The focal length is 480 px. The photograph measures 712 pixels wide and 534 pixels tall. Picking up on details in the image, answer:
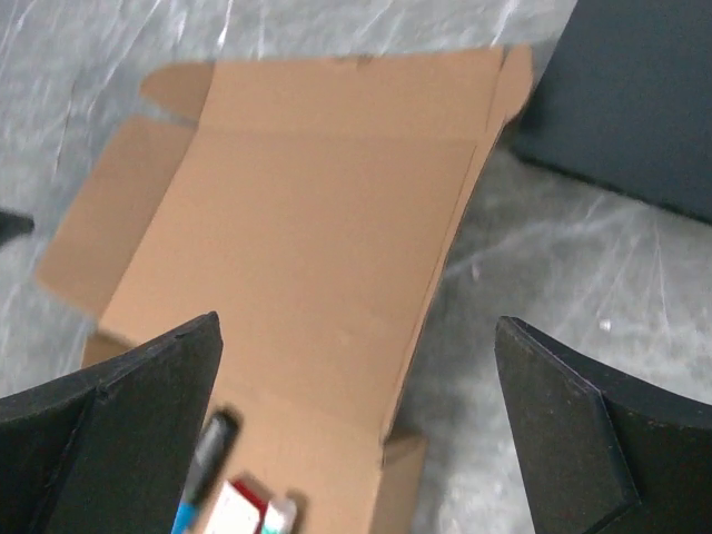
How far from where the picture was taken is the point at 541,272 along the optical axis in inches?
10.64

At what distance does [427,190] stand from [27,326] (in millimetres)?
486

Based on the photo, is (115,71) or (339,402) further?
(115,71)

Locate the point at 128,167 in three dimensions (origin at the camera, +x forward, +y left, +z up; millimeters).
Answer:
(397, 184, 81)

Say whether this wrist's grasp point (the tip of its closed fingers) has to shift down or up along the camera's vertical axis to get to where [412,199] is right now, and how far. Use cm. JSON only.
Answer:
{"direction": "up", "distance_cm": 5.8}

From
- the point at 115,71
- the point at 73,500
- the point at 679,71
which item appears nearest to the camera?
the point at 73,500

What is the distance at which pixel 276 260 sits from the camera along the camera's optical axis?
0.32 meters

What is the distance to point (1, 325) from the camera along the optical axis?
1.856 feet

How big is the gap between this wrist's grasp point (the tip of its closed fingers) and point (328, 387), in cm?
13.0

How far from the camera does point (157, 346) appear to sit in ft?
0.37

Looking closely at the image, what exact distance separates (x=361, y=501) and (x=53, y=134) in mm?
509

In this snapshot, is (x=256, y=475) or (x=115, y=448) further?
(x=256, y=475)

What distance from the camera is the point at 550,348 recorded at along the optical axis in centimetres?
10.7

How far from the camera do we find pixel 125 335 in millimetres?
358

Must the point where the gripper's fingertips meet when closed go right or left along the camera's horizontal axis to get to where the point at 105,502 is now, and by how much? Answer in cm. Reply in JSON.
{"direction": "left", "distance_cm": 4.5}

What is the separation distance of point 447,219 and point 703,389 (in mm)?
152

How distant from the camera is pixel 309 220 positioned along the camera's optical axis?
316mm

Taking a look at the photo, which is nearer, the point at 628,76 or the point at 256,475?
the point at 628,76

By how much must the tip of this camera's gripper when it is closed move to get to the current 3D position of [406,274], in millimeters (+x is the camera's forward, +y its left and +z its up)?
(119, -28, 14)

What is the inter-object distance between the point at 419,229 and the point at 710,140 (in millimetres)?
147

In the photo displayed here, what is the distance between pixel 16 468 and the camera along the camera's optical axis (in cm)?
6.6

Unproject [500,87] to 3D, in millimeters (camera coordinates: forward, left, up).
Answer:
(279, -85, 106)

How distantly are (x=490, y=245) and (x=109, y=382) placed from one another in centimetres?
23.5

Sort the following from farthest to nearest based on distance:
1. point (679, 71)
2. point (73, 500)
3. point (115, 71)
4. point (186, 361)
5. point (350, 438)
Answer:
point (115, 71) → point (350, 438) → point (679, 71) → point (186, 361) → point (73, 500)

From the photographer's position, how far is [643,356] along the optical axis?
0.24m

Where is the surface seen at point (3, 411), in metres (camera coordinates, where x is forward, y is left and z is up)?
(0.077, 0.055, -0.022)

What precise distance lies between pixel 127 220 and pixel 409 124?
0.23 meters
